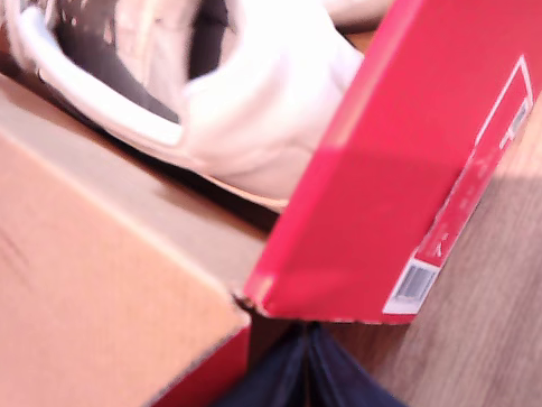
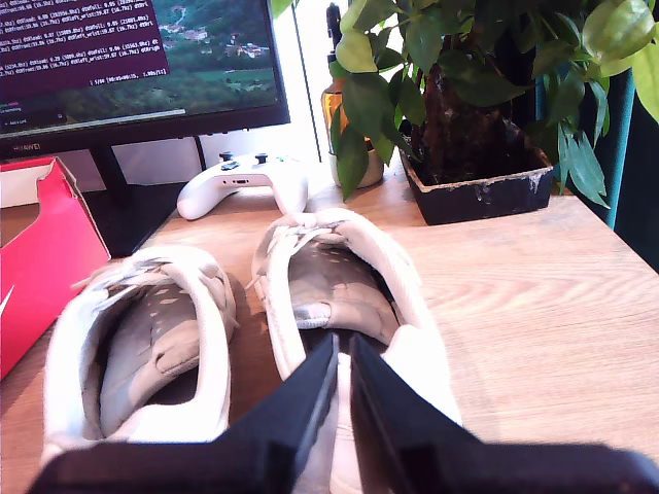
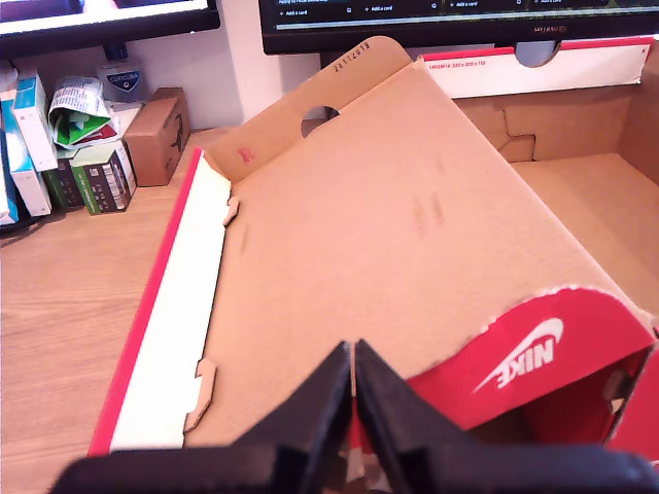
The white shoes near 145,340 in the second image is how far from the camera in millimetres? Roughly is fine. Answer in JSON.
{"estimate_mm": 277}
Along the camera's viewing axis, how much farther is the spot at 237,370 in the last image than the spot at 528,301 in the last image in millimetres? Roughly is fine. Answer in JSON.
{"estimate_mm": 126}
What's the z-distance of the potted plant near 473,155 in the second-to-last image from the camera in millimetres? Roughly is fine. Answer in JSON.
{"estimate_mm": 497}
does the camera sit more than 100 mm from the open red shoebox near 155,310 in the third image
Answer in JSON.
{"estimate": true}
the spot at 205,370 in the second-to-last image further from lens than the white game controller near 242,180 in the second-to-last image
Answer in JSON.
{"estimate": false}
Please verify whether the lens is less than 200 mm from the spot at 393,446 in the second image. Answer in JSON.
{"estimate": true}
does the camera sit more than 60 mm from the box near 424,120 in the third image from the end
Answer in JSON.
{"estimate": true}
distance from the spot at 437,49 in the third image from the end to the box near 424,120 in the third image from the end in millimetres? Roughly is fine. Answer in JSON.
{"estimate_mm": 17}
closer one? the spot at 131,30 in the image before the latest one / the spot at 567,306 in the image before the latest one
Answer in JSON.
{"estimate": "spot at 567,306 in the image before the latest one"}
